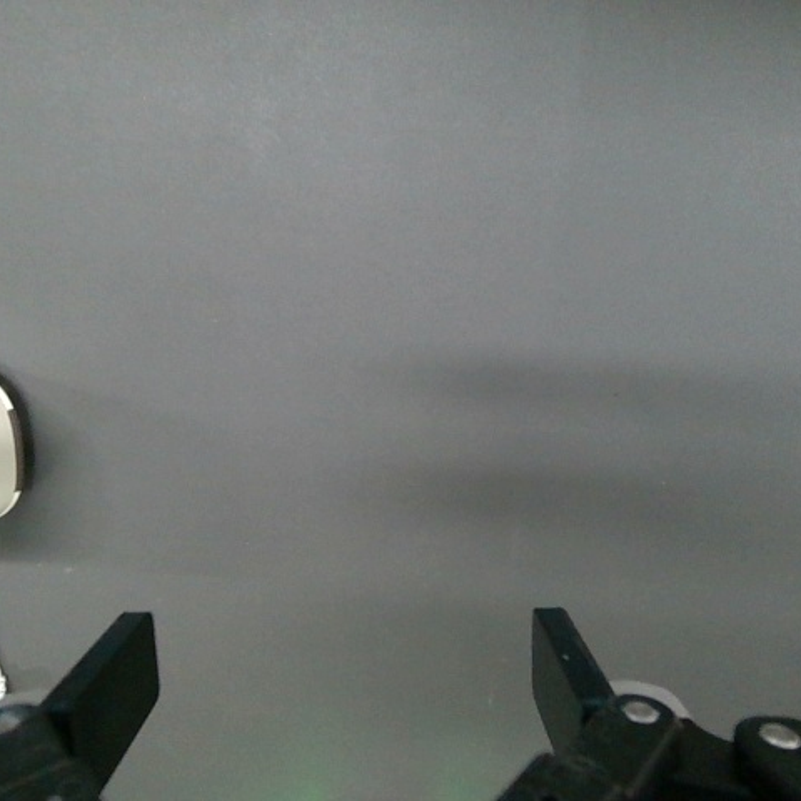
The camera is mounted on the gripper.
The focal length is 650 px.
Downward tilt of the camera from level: 73°
